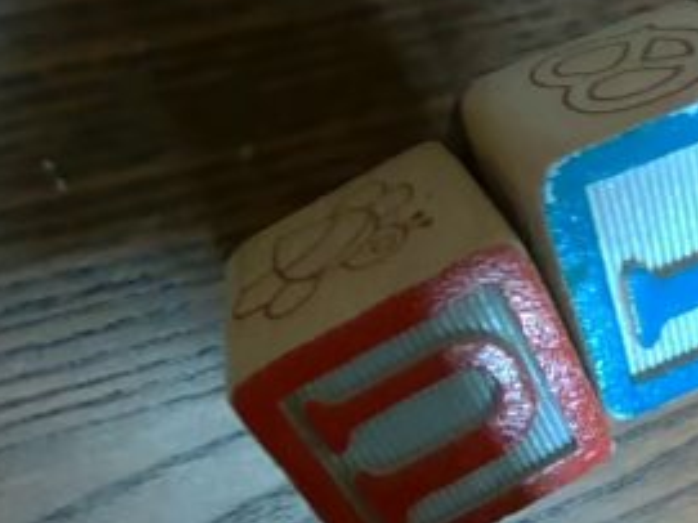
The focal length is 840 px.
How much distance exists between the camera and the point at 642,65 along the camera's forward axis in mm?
81

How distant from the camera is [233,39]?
0.093 metres

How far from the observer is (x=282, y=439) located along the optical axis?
3.03 inches

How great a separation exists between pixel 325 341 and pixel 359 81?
0.035 metres

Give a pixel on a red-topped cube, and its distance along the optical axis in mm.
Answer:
(426,423), 78 mm

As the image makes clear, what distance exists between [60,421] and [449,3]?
0.068 meters

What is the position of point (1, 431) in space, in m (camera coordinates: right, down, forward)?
(-0.042, 0.021, 0.108)

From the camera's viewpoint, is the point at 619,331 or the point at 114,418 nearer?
the point at 619,331

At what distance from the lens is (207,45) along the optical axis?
0.304 ft

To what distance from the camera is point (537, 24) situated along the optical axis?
95 mm

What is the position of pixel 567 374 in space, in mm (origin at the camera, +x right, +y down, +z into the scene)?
(21, 11, 77)

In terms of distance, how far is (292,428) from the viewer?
3.02 inches

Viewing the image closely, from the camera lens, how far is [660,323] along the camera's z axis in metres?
0.077

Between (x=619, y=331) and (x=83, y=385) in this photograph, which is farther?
(x=83, y=385)

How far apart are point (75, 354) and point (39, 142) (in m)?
0.026

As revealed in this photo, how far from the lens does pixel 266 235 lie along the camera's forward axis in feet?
0.327

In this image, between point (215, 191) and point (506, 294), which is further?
point (215, 191)
